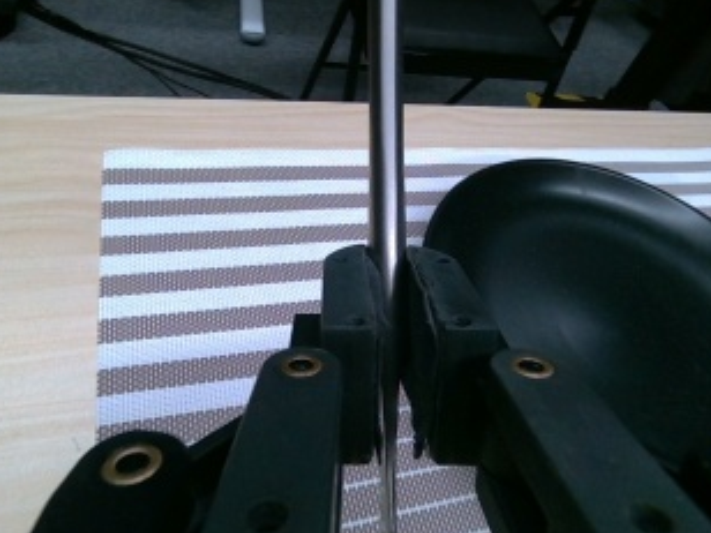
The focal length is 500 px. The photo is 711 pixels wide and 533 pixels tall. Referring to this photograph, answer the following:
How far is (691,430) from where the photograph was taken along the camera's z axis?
223 millimetres

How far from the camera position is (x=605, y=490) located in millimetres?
52

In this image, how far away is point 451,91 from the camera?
146.4 cm

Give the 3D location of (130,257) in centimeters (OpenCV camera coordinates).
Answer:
(-10.2, -0.4, 22.5)

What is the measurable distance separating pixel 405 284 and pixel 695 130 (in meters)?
0.416

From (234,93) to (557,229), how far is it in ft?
3.998

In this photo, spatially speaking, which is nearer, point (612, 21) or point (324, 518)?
point (324, 518)

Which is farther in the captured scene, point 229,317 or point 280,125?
point 280,125

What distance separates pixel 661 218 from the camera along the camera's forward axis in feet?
0.944

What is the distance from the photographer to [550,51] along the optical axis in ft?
3.008

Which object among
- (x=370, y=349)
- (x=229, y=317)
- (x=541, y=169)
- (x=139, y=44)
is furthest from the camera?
(x=139, y=44)

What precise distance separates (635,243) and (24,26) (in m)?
1.611

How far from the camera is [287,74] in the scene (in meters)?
1.420

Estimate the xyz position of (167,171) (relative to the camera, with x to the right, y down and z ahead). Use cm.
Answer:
(-9.9, -5.0, 26.0)

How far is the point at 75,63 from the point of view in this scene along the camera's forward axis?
1282mm

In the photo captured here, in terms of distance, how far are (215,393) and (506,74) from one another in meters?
0.902

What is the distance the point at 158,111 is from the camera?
0.289 meters
